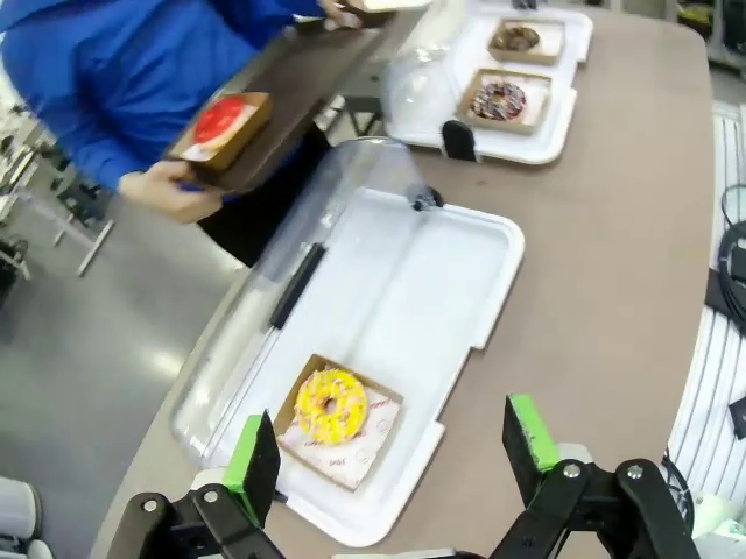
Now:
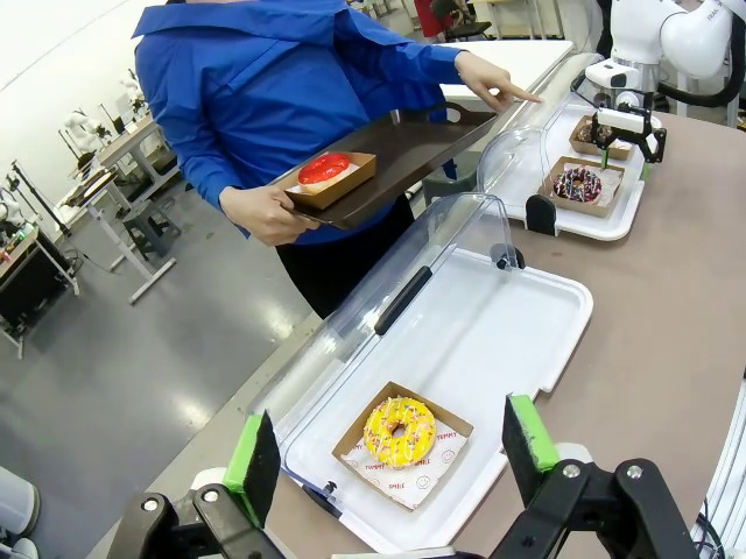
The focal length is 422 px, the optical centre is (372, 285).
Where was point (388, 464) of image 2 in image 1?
[324, 442]
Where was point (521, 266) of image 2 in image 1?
[440, 204]
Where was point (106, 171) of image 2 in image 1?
[28, 150]
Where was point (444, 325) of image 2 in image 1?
[364, 280]
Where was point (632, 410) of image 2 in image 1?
[574, 361]
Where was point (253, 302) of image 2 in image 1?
[195, 246]
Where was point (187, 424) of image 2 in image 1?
[156, 387]
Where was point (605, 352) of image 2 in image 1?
[541, 295]
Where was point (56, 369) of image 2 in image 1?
[25, 360]
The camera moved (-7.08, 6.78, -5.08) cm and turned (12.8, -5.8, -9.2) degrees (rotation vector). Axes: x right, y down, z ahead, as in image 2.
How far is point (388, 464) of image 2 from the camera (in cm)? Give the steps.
Match in image 1: (324, 442)
Lens distortion: too large to triangulate
Depth by eye ~ 49.5 cm
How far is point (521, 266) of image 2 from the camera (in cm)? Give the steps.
Match in image 1: (440, 204)
Lens distortion: small
Corrected for the turn = (440, 204) rotated by (-12.8, 5.8, 9.2) degrees = (488, 314)
Disparity in y = 314 - 266 = 48 px
Pixels from centre = 314 - 285 = 29 px
Depth = (focal length * move down - pixels from centre * move ahead) / disparity = (422 * 6.78 - 29 * (-5.08)) / 48 = (2861.16 - (-147.32)) / 48 = 3008.48 / 48 = 62.7 cm
